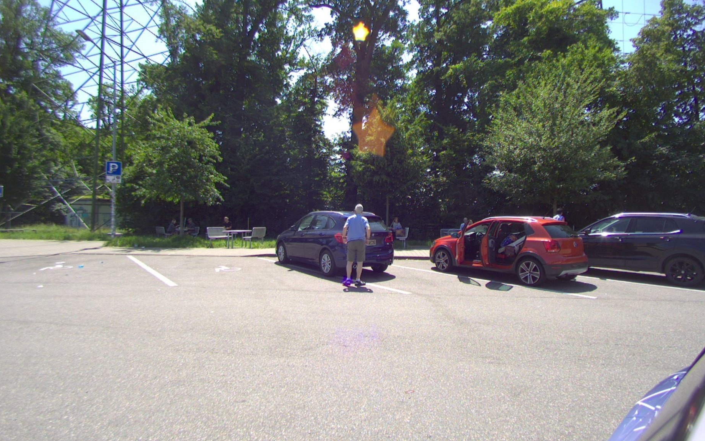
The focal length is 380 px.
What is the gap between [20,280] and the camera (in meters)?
8.19

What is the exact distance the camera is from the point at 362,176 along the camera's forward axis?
732 inches

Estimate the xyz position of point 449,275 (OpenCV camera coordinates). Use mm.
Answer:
(2400, 1309, 9514)

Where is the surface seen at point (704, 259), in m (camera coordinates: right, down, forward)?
(7.65, 0.81, 8.47)

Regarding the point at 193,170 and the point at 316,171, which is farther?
the point at 316,171

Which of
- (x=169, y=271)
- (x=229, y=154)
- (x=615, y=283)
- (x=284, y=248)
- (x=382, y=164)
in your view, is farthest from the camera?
(x=229, y=154)

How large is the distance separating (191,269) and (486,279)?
7.48 m

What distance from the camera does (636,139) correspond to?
66.4 ft

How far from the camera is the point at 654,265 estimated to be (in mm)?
8967

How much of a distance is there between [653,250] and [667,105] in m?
18.1

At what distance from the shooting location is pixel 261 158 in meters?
26.8

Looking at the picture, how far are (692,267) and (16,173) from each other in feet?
118

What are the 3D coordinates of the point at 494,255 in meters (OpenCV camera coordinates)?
(3.26, 0.76, 8.81)

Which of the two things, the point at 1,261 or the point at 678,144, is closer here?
the point at 1,261

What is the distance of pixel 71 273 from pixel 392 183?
13.3m

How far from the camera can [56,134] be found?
154ft

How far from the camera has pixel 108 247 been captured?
15.6 metres

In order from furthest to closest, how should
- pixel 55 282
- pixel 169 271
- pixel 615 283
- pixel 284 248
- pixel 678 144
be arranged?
1. pixel 678 144
2. pixel 284 248
3. pixel 169 271
4. pixel 615 283
5. pixel 55 282

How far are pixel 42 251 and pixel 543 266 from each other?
16.6m

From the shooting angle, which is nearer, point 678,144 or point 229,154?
point 678,144

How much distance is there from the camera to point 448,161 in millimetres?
25342

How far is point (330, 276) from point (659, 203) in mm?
19755

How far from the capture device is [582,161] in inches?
669
